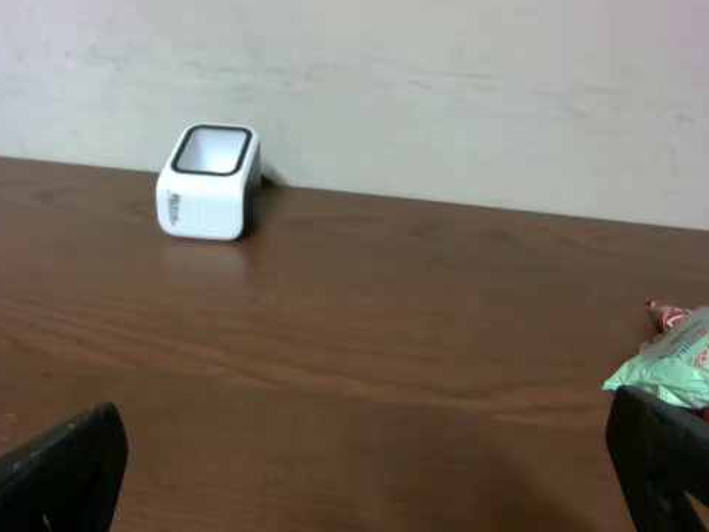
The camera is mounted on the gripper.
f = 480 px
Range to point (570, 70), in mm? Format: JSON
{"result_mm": 503}
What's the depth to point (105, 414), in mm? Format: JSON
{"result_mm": 89}
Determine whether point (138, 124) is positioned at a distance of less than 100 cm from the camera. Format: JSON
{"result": true}
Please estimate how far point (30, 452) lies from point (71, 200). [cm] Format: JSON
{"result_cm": 56.5}
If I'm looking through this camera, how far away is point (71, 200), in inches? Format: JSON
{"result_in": 21.8}
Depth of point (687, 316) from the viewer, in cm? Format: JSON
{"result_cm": 35.3}
